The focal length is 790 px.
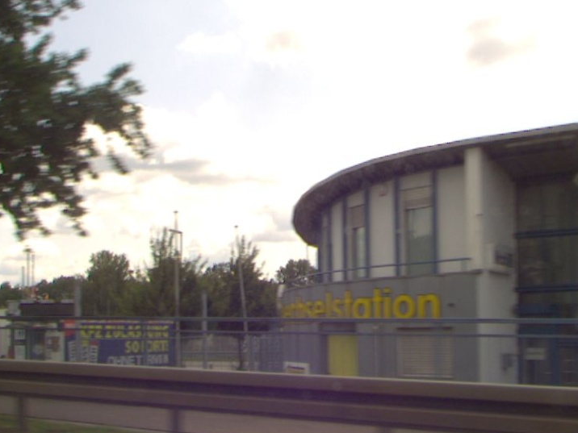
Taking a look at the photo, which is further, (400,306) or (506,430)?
(400,306)

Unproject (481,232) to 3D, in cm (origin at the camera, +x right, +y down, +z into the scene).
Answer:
(447, 38, 1849)

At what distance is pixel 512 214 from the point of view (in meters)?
20.5

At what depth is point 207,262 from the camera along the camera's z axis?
112ft

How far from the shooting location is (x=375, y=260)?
21539mm

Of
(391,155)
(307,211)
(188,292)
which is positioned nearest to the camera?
(391,155)

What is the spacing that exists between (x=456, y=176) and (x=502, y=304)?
10.6ft

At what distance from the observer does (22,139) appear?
8.90 m

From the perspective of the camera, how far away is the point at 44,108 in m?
9.24

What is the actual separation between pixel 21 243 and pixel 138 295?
22370mm

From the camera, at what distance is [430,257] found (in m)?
20.3

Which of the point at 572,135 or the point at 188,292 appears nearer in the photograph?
the point at 572,135

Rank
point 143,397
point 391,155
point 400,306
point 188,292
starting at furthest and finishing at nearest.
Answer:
point 188,292 > point 391,155 > point 400,306 > point 143,397

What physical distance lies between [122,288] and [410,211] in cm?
1873

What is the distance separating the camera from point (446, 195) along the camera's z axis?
19978 mm

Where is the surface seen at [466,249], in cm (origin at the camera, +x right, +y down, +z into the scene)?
(436, 79, 1951)

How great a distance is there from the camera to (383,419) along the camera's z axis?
5485 mm

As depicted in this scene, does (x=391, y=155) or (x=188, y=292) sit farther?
(x=188, y=292)

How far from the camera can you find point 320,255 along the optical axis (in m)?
25.0

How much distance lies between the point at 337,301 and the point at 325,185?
135 inches

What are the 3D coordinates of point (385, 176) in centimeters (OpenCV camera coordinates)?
(256, -100, 2131)

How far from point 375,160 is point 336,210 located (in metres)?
3.60

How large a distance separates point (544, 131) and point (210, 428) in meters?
11.8
